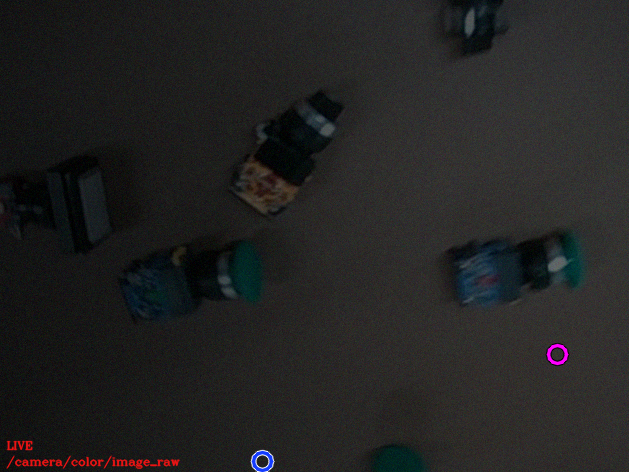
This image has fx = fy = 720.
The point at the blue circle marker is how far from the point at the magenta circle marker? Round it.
22 cm
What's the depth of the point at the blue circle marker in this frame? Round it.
51 cm
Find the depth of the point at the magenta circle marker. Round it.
48 cm
